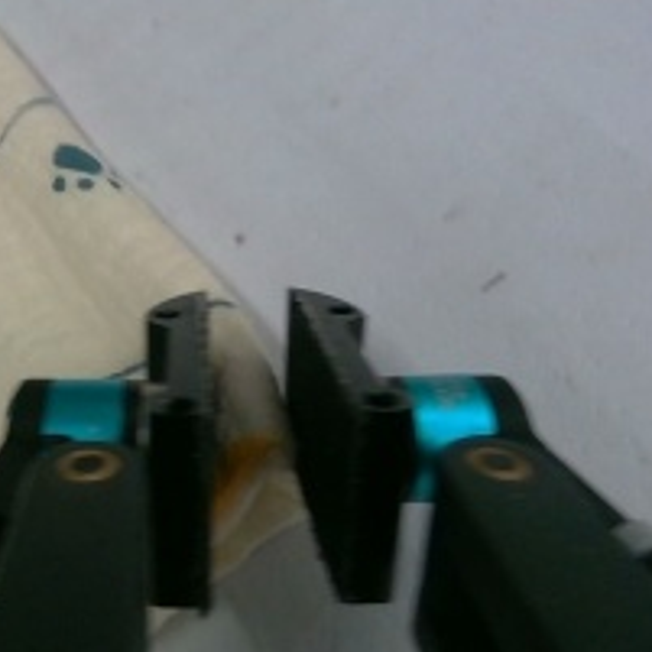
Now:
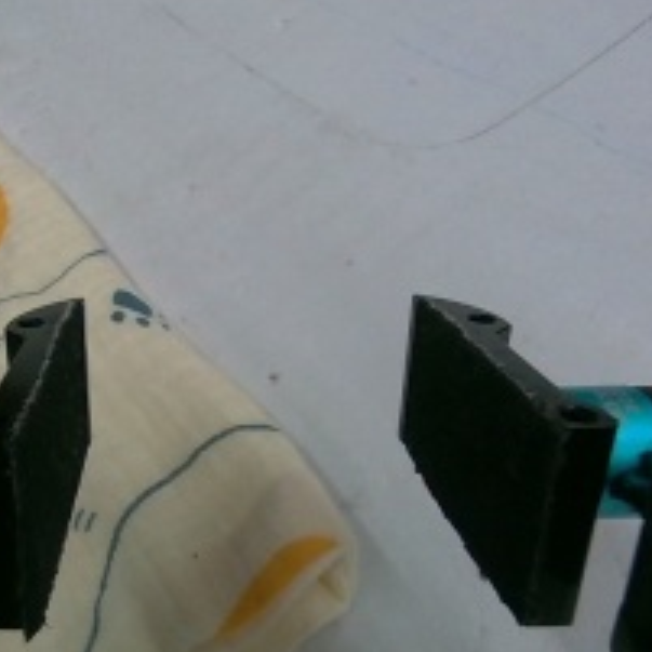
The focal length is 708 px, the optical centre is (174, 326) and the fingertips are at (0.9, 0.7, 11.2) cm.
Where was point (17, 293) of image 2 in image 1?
out of view
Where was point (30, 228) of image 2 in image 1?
out of view
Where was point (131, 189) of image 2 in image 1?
[86, 27]
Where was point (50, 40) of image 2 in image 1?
out of view
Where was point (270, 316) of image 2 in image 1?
[237, 169]
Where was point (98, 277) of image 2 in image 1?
[41, 133]
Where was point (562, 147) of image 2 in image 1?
out of view
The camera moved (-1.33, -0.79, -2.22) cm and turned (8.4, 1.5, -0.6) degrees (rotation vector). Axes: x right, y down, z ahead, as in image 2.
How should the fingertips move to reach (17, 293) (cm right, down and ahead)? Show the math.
Same point in image 1: out of view, so can't triangulate
Depth by eye ≈ 18.3 cm
Right of the camera = (x - centre x) × depth / focal length = (17 - 174) × 18.3 / 708 = -4.1 cm
Down from the camera = (y - centre y) × depth / focal length = (293 - 326) × 18.3 / 708 = -0.9 cm
Offset = (right, down, depth) - fingertips = (-4.1, -0.9, 18.3) - (0.9, 0.7, 11.2) = (-5.0, -1.6, 7.1) cm
Is that point where the fingertips would close? no
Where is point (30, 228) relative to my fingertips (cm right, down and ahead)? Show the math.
Same point in image 1: out of view, so can't triangulate
Depth by eye ≈ 19.6 cm
Right of the camera = (x - centre x) × depth / focal length = (30 - 174) × 19.6 / 708 = -4.0 cm
Down from the camera = (y - centre y) × depth / focal length = (228 - 326) × 19.6 / 708 = -2.7 cm
Offset = (right, down, depth) - fingertips = (-4.0, -2.7, 19.6) - (0.9, 0.7, 11.2) = (-4.9, -3.4, 8.4) cm
Is that point where the fingertips would close? no
